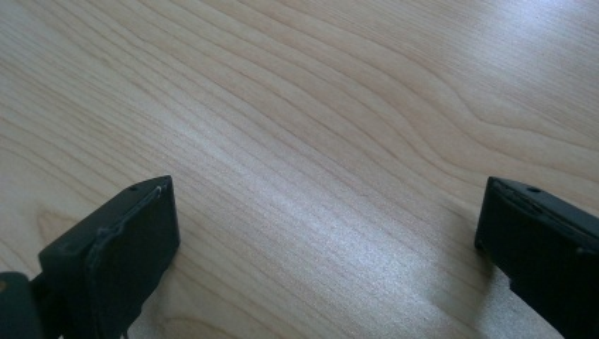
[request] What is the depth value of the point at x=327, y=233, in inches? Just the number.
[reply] 3.9
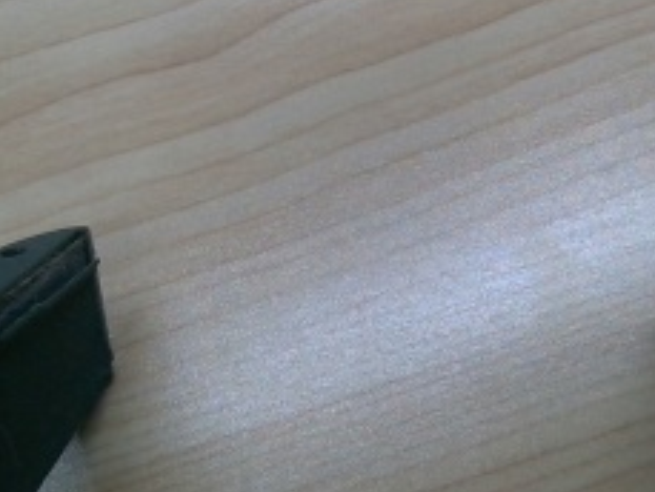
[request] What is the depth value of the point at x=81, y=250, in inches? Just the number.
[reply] 3.2
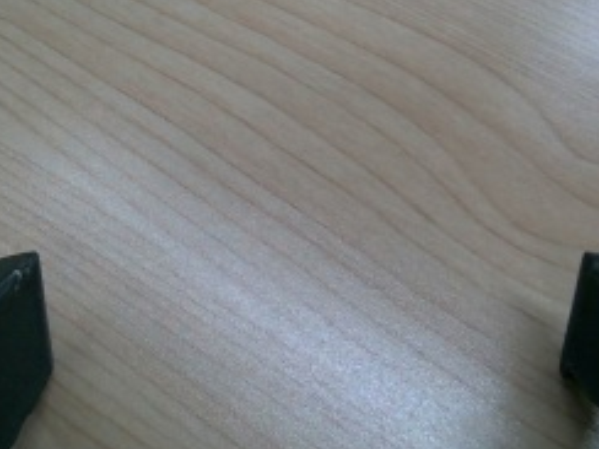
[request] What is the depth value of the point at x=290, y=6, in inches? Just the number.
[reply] 5.6
